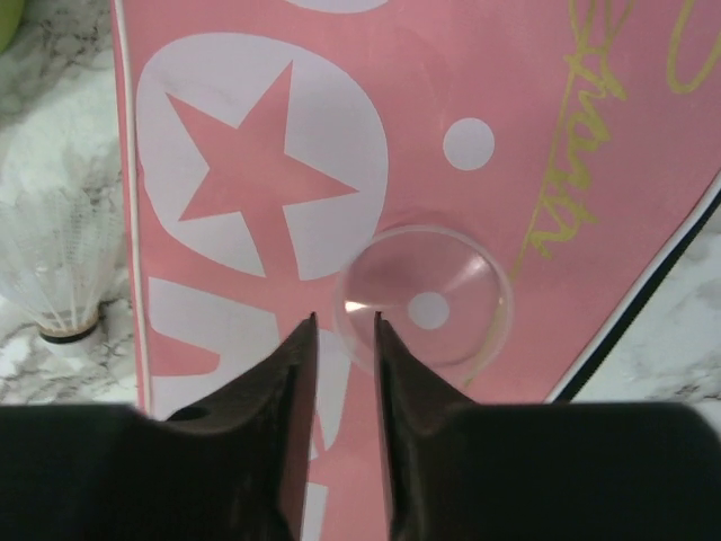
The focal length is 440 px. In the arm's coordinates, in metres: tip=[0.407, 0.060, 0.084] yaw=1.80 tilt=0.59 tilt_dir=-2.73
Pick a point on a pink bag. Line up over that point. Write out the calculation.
Pink bag: pixel (549, 130)
Where the gripper would land: (357, 300)
Error right in the image ≈ 0.068 m
Error up in the image ≈ 0.064 m
Image right, in the arm's axes = (cos(yaw), sin(yaw)) = (cos(1.80), sin(1.80)) = (-0.227, 0.974)
Image up, in the arm's axes = (-sin(yaw), cos(yaw)) = (-0.974, -0.227)
Move = error right · image right + error up · image up = 0.068 · (-0.227, 0.974) + 0.064 · (-0.974, -0.227) = (-0.078, 0.052) m
New position = tip + move = (0.407, 0.060) + (-0.078, 0.052) = (0.329, 0.112) m
Distance to move = √((-0.078)² + 0.052²) = 0.094 m
Already lined up (within 0.02 m)? 0.094 ≥ 0.02, so no
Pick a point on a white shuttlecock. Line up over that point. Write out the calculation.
White shuttlecock: pixel (61, 237)
Where the gripper would land: (357, 300)
Error right in the image ≈ -0.157 m
Error up in the image ≈ 0.017 m
Image right, in the arm's axes = (cos(yaw), sin(yaw)) = (cos(1.80), sin(1.80)) = (-0.227, 0.974)
Image up, in the arm's axes = (-sin(yaw), cos(yaw)) = (-0.974, -0.227)
Move = error right · image right + error up · image up = -0.157 · (-0.227, 0.974) + 0.017 · (-0.974, -0.227) = (0.019, -0.157) m
New position = tip + move = (0.407, 0.060) + (0.019, -0.157) = (0.426, -0.097) m
Distance to move = √(0.019² + (-0.157)²) = 0.158 m
Already lined up (within 0.02 m)? 0.158 ≥ 0.02, so no
